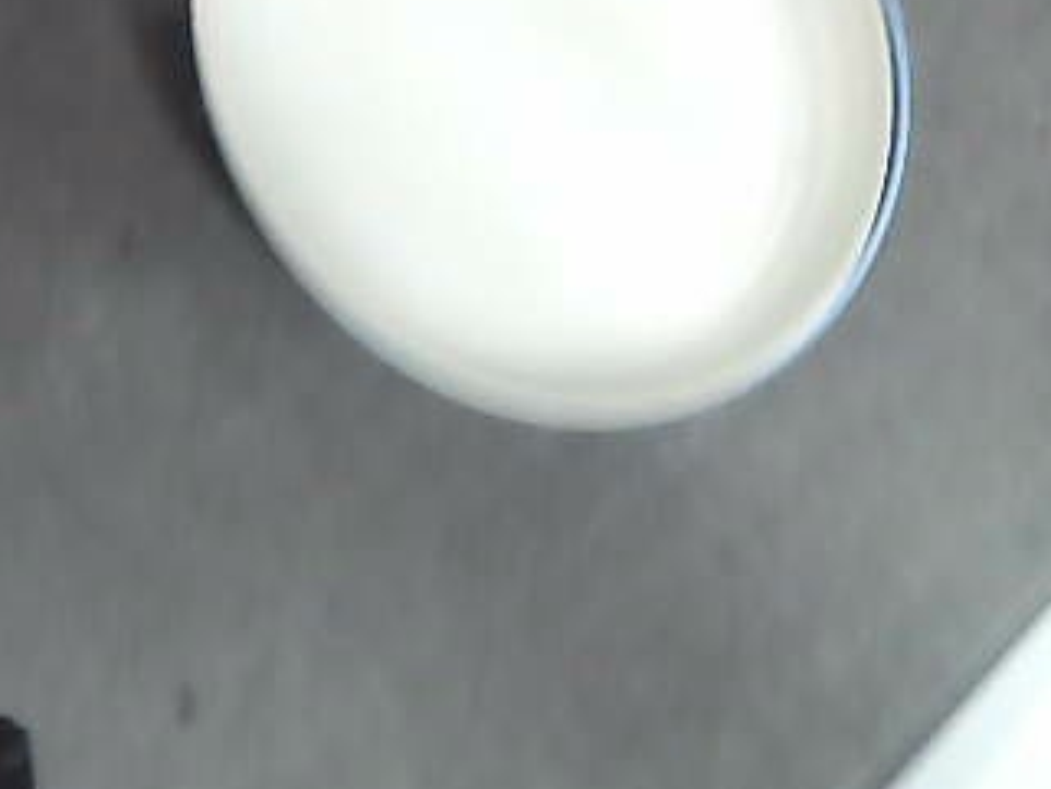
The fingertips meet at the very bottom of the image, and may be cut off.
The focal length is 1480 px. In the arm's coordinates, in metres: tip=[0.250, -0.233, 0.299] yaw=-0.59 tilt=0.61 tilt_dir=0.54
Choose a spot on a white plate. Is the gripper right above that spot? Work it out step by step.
White plate: pixel (551, 47)
Spot straight below the gripper: (289, 703)
Gap right in the image ≈ 0.066 m
Gap up in the image ≈ 0.182 m
Image right, in the arm's axes = (cos(yaw), sin(yaw)) = (cos(-0.59), sin(-0.59)) = (0.831, -0.556)
Image up, in the arm's axes = (-sin(yaw), cos(yaw)) = (0.556, 0.831)
Move = gap right × image right + gap up × image up = 0.066 × (0.831, -0.556) + 0.182 × (0.556, 0.831) = (0.156, 0.115) m
Target = tip + move = (0.250, -0.233) + (0.156, 0.115) = (0.406, -0.118) m
Distance to move = √(0.156² + 0.115²) = 0.194 m
Lined up (within 0.02 m)? 0.194 ≥ 0.02, so no
